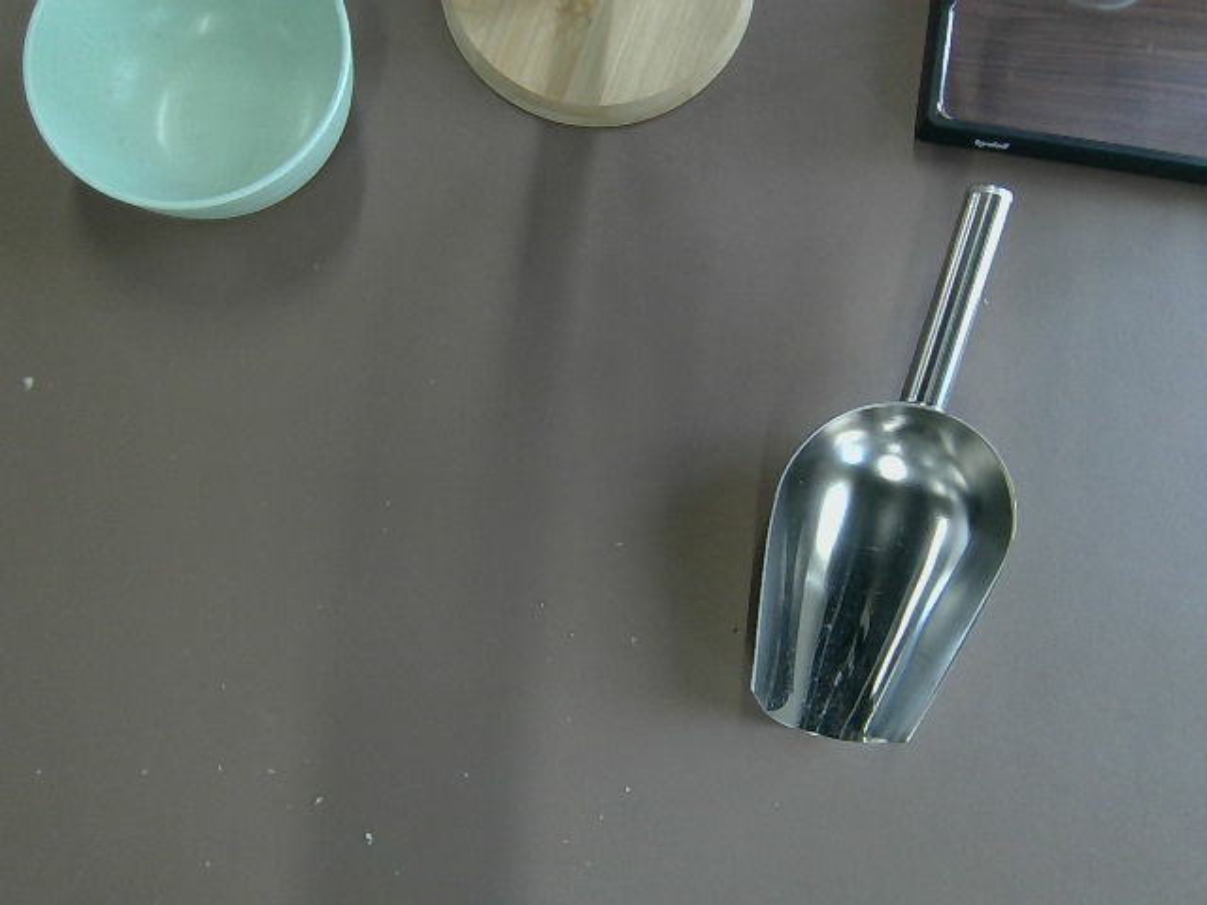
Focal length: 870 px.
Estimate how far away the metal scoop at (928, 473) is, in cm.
34.9
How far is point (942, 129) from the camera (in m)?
0.402
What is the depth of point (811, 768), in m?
0.380
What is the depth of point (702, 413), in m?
0.398
